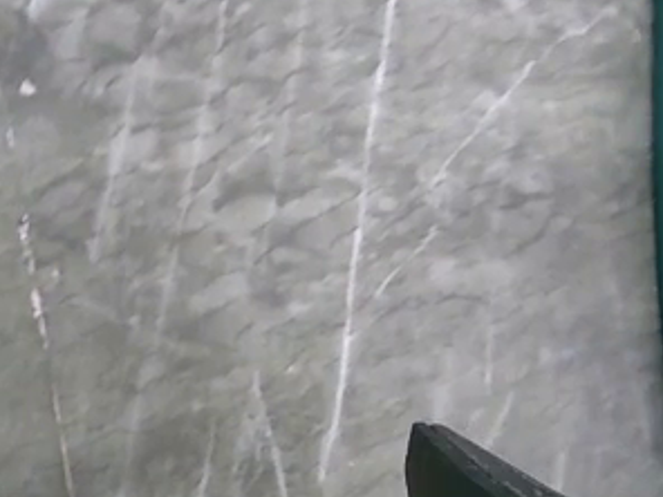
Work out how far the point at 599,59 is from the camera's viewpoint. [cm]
46.6 centimetres
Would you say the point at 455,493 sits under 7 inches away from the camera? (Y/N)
Y
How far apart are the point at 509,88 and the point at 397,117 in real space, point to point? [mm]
71 millimetres
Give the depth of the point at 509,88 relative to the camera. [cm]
42.3 centimetres
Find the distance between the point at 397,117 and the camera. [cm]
37.9 centimetres
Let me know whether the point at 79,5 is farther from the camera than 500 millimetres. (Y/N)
N
